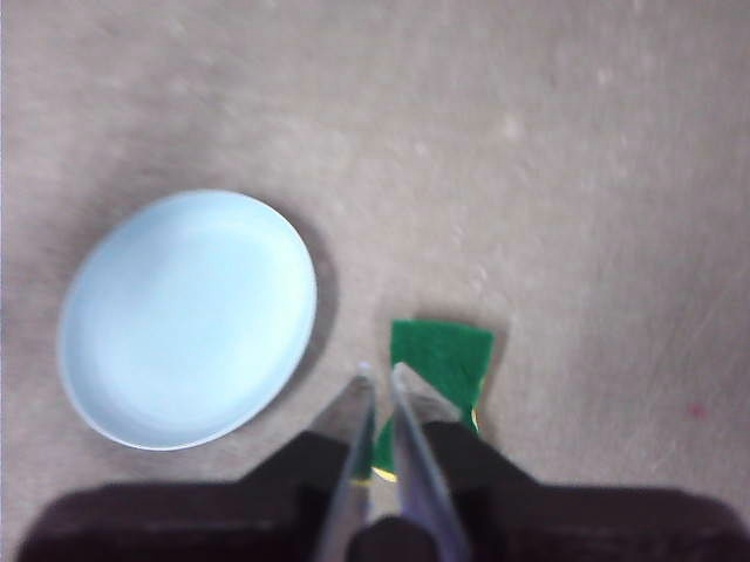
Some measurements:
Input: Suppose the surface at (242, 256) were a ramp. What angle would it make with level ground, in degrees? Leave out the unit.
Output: 2
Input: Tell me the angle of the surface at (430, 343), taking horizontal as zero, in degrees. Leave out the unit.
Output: 9
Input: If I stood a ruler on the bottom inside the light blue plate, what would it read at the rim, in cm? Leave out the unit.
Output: 1.9
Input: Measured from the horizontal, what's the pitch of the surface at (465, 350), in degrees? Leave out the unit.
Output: 21
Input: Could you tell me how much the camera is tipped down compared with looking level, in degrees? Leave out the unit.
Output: 65
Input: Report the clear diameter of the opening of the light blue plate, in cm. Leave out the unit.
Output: 19.4
